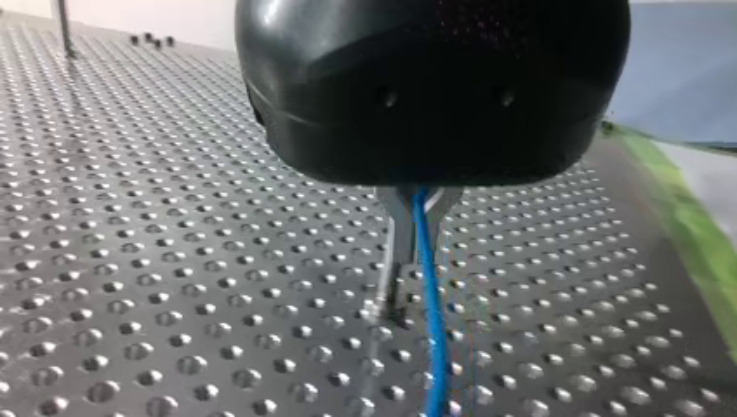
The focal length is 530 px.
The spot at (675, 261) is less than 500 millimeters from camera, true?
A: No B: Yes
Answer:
B
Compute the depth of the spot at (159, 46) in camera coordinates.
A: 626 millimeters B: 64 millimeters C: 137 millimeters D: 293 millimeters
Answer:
A
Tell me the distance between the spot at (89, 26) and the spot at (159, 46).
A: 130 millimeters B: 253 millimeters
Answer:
A
